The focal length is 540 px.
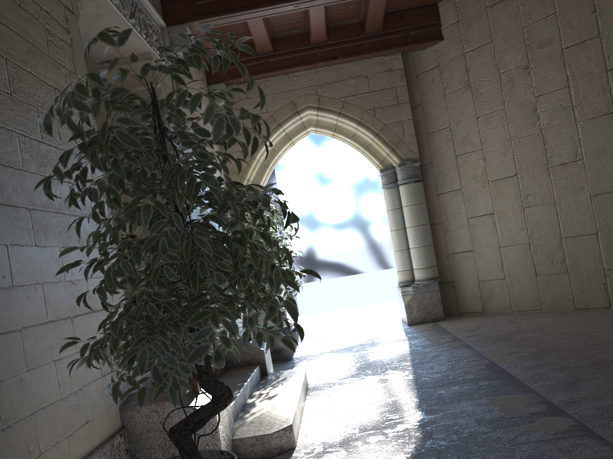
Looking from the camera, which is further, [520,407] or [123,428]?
[520,407]

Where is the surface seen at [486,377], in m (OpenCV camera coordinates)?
(1.09, 0.90, 3.23)

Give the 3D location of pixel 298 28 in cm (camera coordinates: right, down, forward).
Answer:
(-8, -214, 586)

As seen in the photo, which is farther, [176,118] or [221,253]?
[176,118]

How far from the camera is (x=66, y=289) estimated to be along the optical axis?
2.06 metres

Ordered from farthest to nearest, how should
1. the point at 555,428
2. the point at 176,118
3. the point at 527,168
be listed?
1. the point at 527,168
2. the point at 555,428
3. the point at 176,118

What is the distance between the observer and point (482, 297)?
572 centimetres

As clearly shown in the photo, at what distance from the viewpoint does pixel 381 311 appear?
7512 mm

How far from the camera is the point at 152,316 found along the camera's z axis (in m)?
1.37

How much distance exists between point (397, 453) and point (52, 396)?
139 centimetres

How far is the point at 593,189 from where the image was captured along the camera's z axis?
4844 millimetres

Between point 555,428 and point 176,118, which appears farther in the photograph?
point 555,428

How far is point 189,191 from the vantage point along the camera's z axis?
1.40 m

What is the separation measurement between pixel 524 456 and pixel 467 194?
4.02 metres

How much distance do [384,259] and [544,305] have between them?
9.11 feet

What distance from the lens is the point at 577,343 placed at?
12.2 ft

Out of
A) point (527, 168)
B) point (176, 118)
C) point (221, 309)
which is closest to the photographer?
point (221, 309)

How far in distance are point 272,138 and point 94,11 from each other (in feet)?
9.61

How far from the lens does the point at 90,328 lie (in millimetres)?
2196

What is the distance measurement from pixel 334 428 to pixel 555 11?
4286 mm

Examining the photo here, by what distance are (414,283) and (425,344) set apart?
4.45 ft

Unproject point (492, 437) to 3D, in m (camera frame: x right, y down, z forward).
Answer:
(0.79, 0.89, 2.27)

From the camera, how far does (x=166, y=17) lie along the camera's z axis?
4.45m
